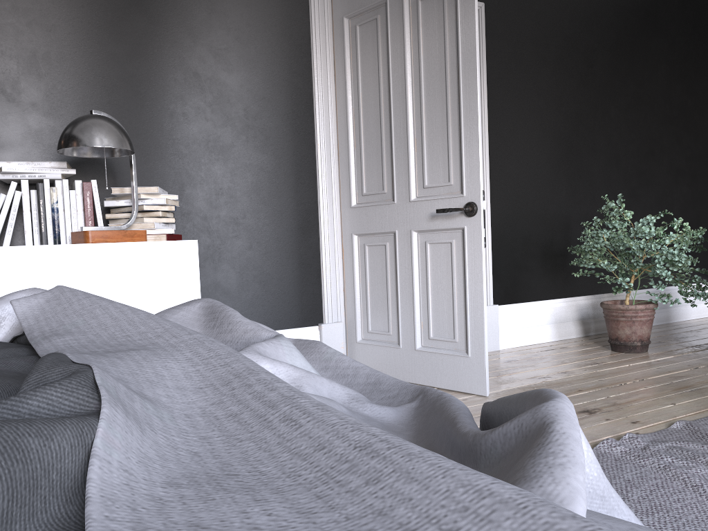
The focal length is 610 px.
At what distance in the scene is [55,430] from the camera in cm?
34

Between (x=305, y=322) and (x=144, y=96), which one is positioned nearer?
(x=144, y=96)

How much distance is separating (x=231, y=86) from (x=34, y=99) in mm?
1040

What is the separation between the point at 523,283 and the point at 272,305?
2047 mm

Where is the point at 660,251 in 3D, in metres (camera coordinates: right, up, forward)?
(2.01, 0.17, 4.02)

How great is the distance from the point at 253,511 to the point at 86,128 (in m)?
2.61

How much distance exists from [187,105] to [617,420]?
275cm

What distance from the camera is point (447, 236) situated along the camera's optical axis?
335 centimetres

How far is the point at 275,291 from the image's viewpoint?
3739 millimetres

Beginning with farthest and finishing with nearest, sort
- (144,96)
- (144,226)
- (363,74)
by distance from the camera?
(363,74), (144,96), (144,226)

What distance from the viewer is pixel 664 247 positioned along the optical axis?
402 centimetres

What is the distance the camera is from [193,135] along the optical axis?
3474mm

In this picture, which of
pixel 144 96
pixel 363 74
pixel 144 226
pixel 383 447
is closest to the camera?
pixel 383 447

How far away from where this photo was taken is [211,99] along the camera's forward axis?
3.52 m

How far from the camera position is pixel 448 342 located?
3400 millimetres

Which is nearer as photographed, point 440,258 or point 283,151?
point 440,258

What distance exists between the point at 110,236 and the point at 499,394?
2.09 meters

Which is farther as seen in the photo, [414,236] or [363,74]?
[363,74]

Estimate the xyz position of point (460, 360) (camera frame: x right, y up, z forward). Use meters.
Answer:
(0.58, -0.45, 3.32)

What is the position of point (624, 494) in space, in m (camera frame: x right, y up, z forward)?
(0.86, -0.69, 1.95)

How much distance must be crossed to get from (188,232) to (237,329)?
8.33 feet

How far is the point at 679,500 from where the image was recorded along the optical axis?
6.20 feet

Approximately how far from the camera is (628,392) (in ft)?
10.5
